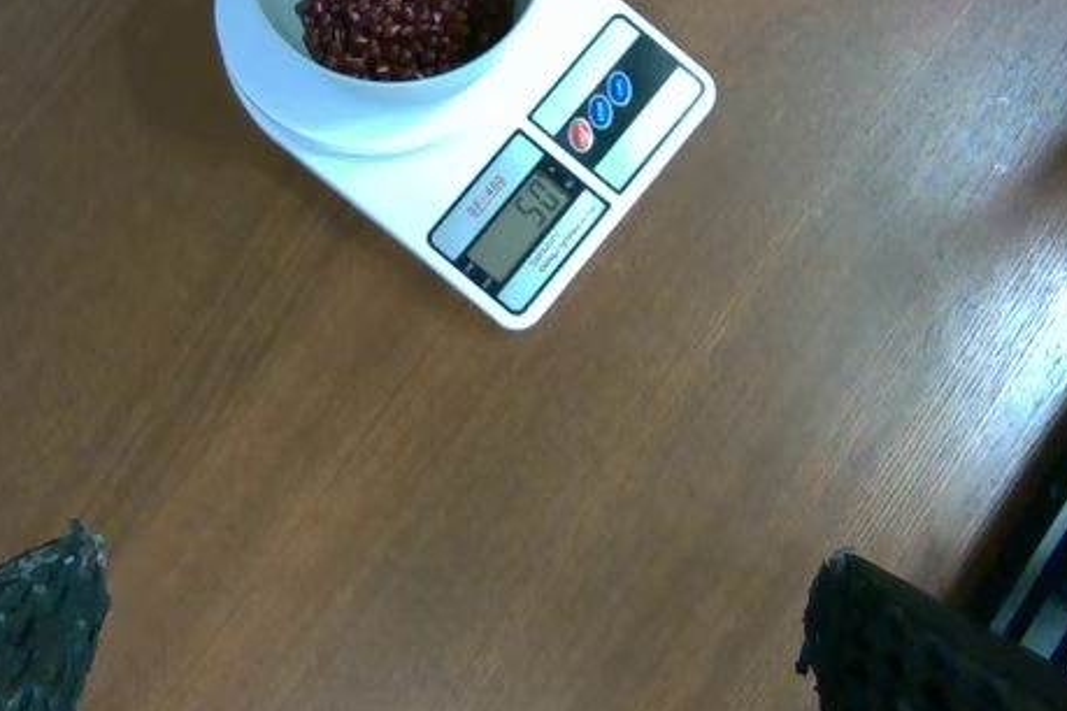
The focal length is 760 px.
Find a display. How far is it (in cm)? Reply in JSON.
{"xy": [538, 205], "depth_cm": 34.3}
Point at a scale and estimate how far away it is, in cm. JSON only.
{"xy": [496, 177], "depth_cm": 34.3}
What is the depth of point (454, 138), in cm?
34.2
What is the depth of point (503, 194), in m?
0.34
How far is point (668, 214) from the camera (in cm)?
35.9
